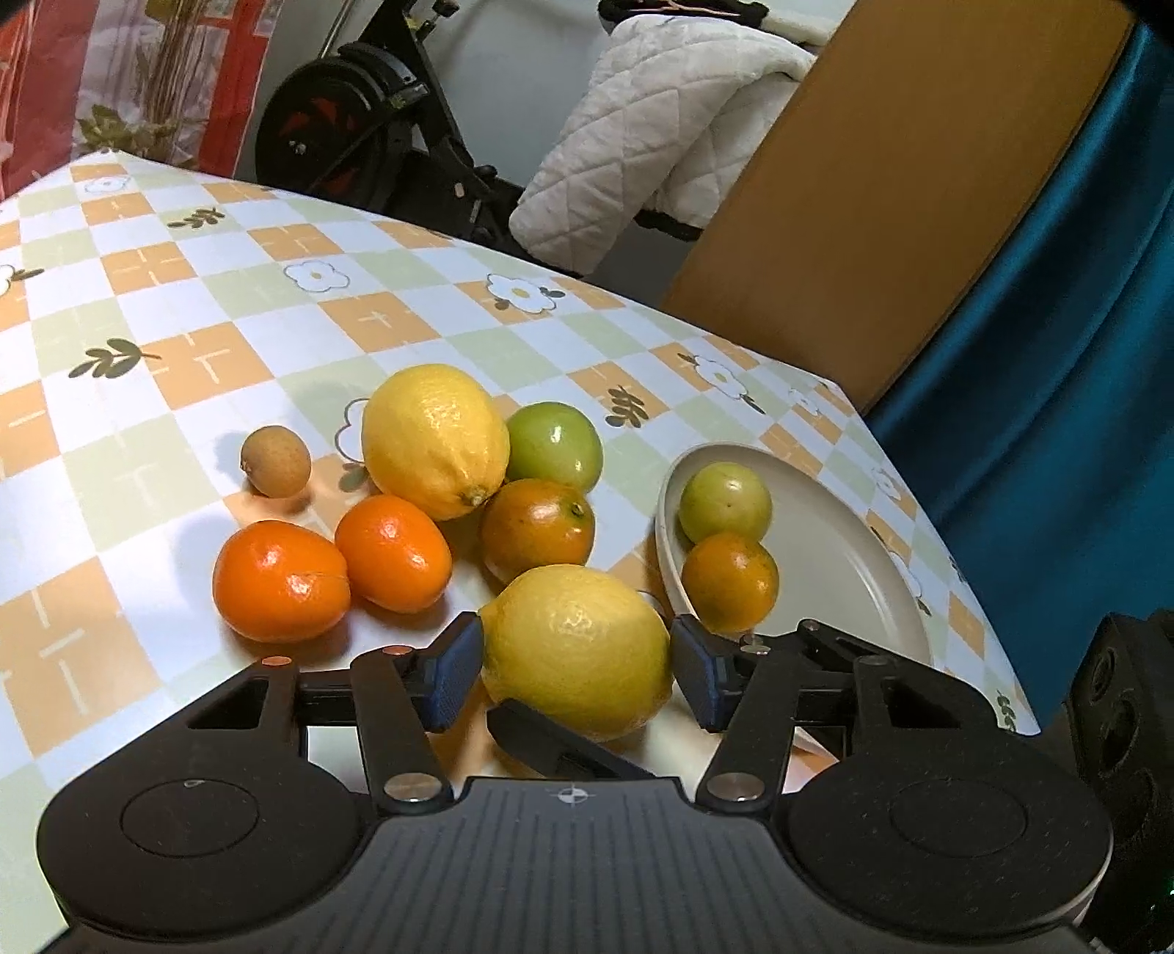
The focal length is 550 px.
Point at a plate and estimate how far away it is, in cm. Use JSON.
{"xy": [844, 558], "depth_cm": 32.5}
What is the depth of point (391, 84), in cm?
82.9
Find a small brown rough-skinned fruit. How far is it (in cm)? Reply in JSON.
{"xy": [274, 463], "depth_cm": 17.7}
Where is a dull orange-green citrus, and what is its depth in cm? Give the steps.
Position in the image: (538, 529)
Opposite edges: (480, 540), (592, 510)
Span in the image = sqrt((592 - 480)**2 + (540 - 510)**2) = 116 px
Physical span ~ 4.2 cm
Distance = focal length * physical span / span in the image = 550 * 4.2 / 116 = 19.9 cm
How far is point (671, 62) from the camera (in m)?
0.59
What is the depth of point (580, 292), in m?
0.45
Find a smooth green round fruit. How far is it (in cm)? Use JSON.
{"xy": [555, 446], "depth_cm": 22.6}
